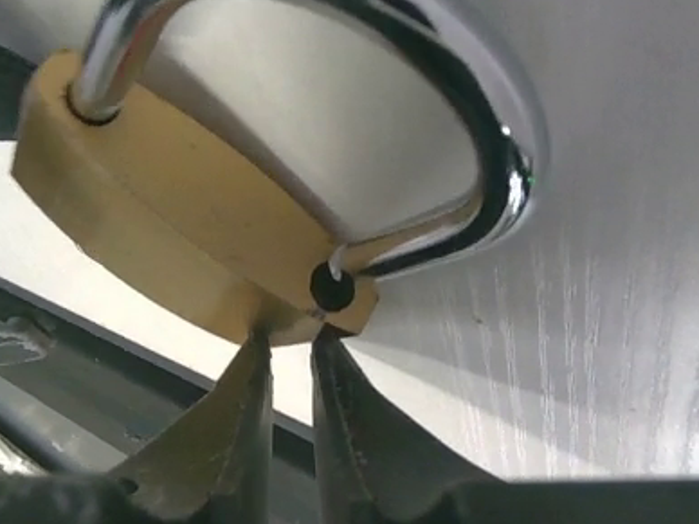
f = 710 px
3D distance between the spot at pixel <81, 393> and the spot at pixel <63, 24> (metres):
0.28
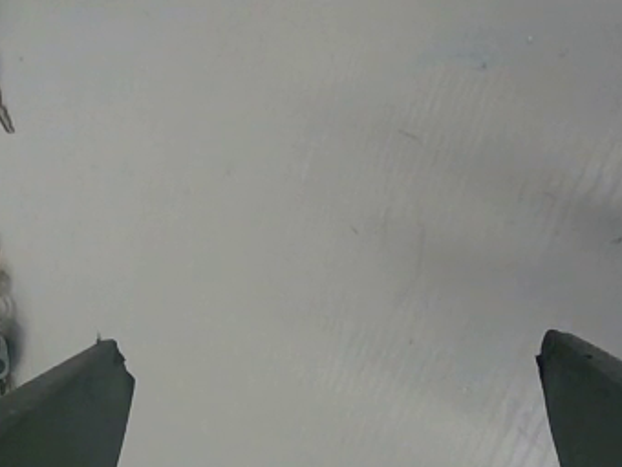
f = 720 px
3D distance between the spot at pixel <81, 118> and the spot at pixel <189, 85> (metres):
0.07
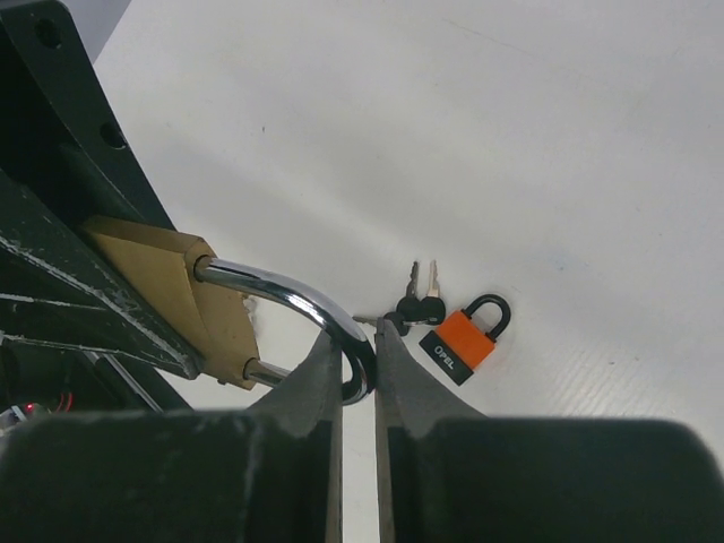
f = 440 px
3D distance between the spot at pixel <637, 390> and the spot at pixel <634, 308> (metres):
0.06
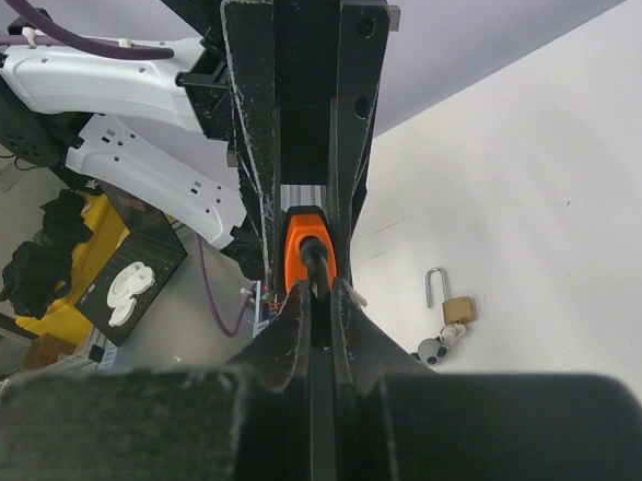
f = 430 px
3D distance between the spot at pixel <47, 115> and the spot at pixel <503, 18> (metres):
0.65
